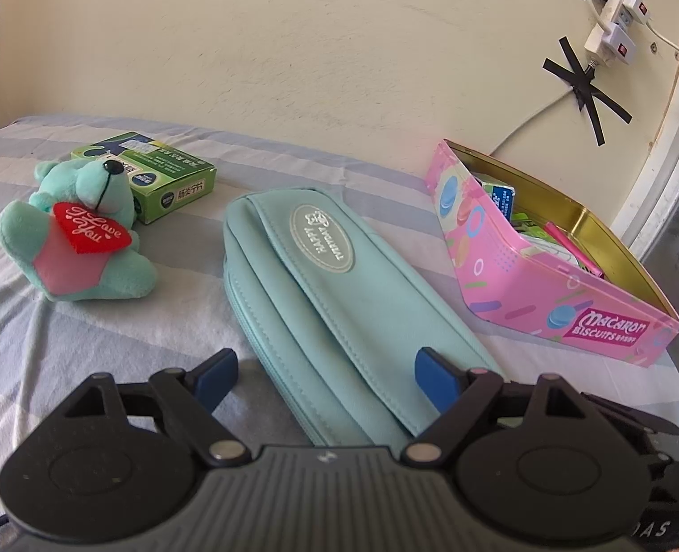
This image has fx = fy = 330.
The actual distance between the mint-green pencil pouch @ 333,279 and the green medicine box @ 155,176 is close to 16 cm.
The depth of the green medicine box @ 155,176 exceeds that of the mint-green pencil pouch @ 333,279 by 5 cm.
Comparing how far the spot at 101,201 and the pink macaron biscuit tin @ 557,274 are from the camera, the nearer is the spot at 101,201.
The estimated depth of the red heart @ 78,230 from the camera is 13 cm.
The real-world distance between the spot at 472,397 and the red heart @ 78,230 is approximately 18 cm.
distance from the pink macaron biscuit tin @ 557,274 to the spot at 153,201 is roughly 30 cm
